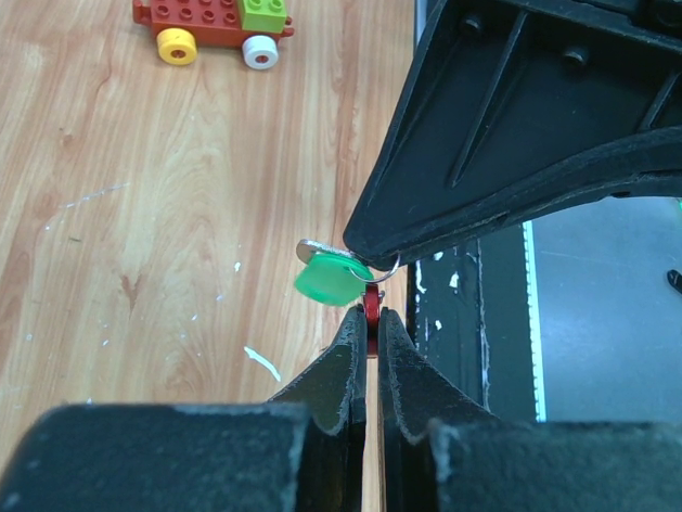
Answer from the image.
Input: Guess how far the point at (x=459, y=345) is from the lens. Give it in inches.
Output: 15.3
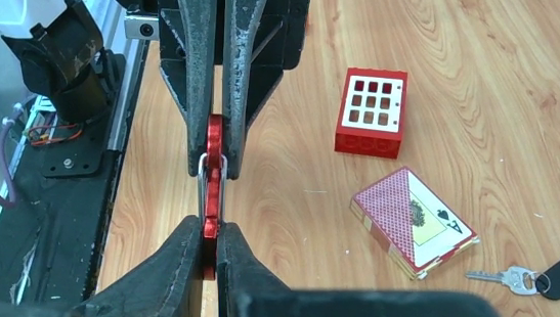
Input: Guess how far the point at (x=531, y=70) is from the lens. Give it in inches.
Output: 20.9
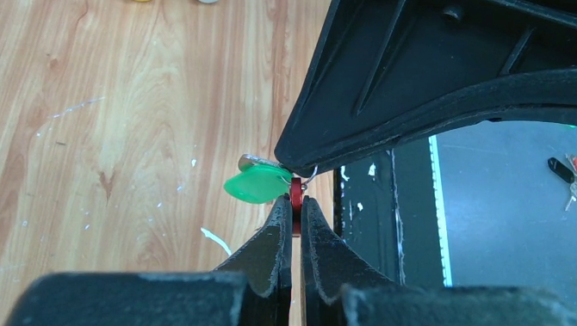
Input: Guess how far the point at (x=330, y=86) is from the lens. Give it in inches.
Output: 5.5
